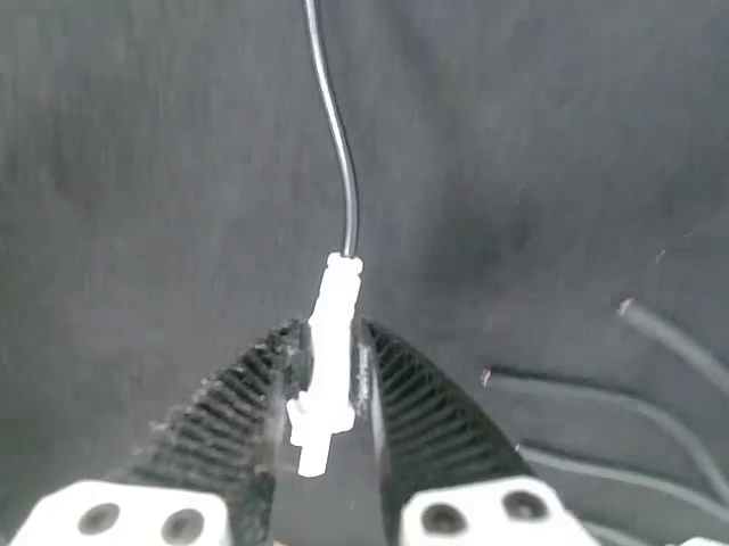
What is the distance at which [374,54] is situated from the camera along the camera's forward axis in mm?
136

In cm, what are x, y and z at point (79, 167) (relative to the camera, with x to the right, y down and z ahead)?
(-8.6, -3.0, 15.9)

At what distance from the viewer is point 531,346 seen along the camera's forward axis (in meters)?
0.184

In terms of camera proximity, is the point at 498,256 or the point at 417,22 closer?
the point at 417,22

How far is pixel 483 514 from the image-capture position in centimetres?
7.5

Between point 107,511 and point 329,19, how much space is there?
0.118 m

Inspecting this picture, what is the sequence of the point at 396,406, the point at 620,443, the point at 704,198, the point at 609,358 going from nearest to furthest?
the point at 396,406 → the point at 704,198 → the point at 609,358 → the point at 620,443

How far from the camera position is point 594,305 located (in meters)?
0.173

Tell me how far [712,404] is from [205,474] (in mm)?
192

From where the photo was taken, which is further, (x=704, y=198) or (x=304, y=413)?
(x=704, y=198)

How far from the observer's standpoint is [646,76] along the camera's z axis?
135 millimetres

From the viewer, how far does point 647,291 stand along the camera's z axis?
169 mm

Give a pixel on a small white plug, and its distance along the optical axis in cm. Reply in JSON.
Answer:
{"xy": [328, 375], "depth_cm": 12.6}

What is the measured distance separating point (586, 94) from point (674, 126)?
0.027 m

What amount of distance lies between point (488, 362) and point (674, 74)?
10.7 centimetres

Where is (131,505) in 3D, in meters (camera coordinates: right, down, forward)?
(-0.033, 0.035, 0.076)

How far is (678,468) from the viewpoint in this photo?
0.699 feet

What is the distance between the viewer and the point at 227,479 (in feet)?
0.274
